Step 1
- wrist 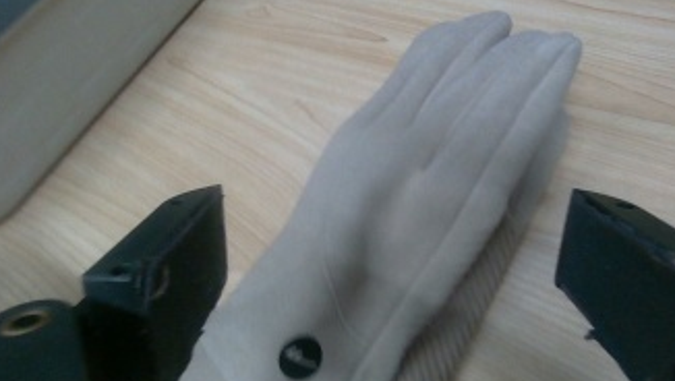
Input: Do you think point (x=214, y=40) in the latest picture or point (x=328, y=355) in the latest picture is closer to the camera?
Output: Point (x=328, y=355) in the latest picture
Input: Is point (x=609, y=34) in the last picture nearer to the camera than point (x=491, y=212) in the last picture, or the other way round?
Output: Point (x=491, y=212) in the last picture
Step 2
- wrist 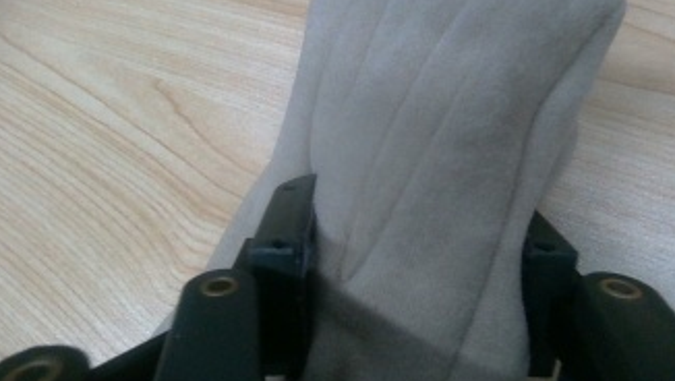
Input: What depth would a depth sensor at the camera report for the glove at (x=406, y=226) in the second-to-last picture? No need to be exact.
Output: 16 centimetres
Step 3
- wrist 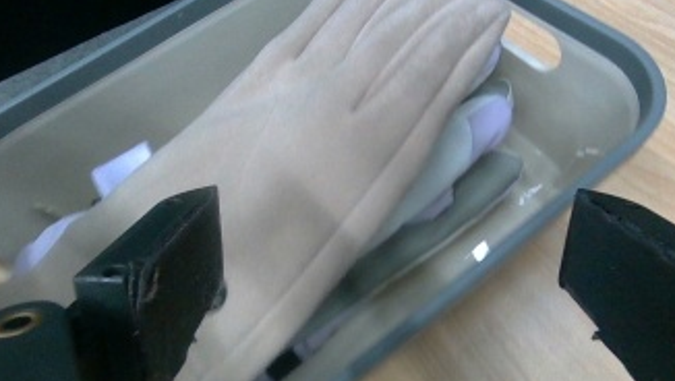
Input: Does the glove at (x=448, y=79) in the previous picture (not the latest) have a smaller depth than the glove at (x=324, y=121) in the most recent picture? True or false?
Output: True
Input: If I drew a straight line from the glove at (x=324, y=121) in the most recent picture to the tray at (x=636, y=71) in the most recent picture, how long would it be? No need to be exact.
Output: 13 centimetres
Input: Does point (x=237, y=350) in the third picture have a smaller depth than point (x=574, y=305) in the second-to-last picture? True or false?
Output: False
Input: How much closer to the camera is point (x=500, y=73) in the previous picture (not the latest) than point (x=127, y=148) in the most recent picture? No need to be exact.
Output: 18 centimetres
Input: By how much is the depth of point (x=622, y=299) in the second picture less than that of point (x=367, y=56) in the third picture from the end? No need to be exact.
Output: 19 centimetres
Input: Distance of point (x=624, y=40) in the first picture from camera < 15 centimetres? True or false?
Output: False
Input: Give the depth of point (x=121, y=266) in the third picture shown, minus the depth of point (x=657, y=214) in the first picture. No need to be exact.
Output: -10 centimetres
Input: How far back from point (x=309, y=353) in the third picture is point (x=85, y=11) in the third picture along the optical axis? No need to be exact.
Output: 68 centimetres
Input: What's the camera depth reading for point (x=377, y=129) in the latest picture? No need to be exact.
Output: 15 centimetres
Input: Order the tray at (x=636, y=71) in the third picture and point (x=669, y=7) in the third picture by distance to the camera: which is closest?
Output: The tray at (x=636, y=71) in the third picture
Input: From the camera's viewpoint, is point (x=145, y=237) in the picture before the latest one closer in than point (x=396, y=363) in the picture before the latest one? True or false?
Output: False
